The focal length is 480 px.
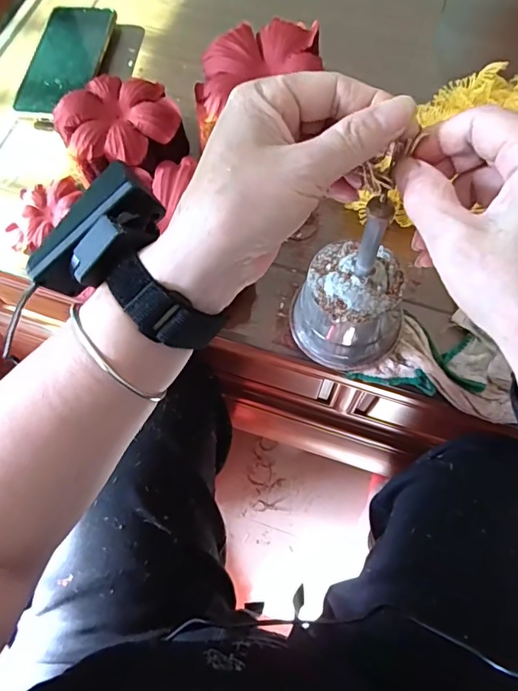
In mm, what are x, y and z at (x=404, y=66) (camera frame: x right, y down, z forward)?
(221, -423, 735)

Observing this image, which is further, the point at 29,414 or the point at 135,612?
the point at 135,612

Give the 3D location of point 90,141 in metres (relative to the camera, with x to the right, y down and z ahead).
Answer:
(-0.143, -0.173, 0.410)

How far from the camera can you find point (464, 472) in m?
0.409

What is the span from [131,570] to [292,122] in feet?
1.175

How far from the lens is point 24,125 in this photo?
0.490 metres

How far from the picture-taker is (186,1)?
56.3 centimetres

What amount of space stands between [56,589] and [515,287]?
41.3 cm

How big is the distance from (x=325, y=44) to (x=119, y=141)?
0.451 metres

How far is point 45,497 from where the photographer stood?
0.839 ft

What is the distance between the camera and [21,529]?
0.841 ft

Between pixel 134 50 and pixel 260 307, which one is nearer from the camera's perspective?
pixel 260 307

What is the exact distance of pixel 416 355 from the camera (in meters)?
0.368

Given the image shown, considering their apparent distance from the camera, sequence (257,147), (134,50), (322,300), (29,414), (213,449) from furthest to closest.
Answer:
1. (134,50)
2. (213,449)
3. (322,300)
4. (29,414)
5. (257,147)

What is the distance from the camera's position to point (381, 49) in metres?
0.718

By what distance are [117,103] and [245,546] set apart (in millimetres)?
690

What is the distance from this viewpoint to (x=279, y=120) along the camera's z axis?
0.222 metres

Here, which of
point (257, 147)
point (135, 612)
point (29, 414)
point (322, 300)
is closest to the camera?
point (257, 147)

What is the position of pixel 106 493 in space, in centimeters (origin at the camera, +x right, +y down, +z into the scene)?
(-12.7, 12.3, 40.2)

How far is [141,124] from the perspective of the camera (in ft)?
1.359

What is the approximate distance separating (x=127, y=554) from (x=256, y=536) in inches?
18.35

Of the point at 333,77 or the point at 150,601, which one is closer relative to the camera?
the point at 333,77

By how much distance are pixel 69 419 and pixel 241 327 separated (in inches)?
9.51
